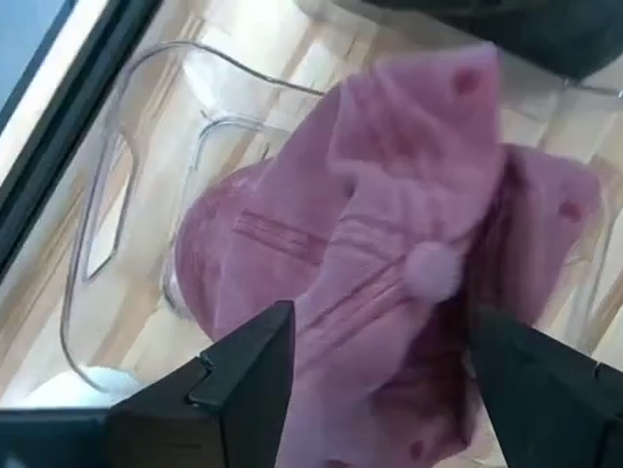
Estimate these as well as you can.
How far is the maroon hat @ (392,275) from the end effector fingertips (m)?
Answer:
It's 0.032 metres.
